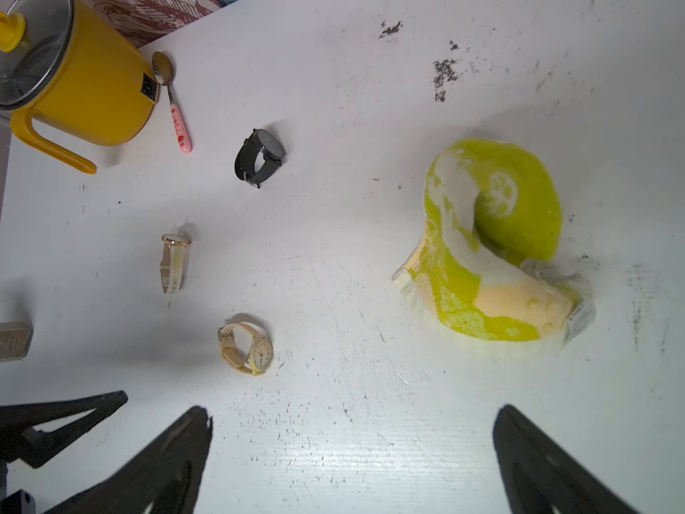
1. With y growing downward, would a filter keeping objects whose y is greater than the y of the pale dial keep the beige watch?
no
2. Which of the image's two halves, right or left, should you print if you want the beige watch in the print?
left
